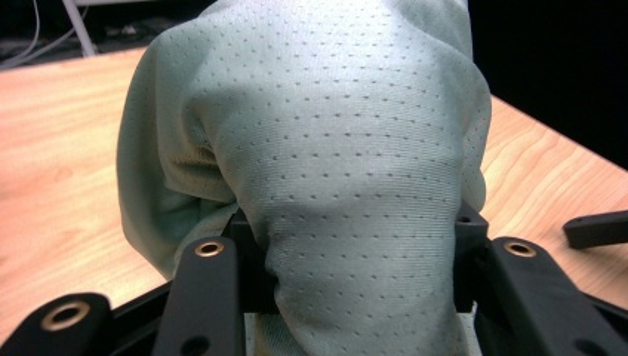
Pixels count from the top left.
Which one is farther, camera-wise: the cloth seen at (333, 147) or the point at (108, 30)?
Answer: The point at (108, 30).
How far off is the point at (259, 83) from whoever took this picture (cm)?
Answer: 7.0 centimeters.
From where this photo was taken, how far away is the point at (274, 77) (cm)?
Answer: 7.0 centimeters.
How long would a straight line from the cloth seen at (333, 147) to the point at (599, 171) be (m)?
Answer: 0.348 meters.
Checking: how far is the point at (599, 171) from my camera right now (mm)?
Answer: 297 millimeters.
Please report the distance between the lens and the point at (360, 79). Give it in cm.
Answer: 6.9 centimeters.
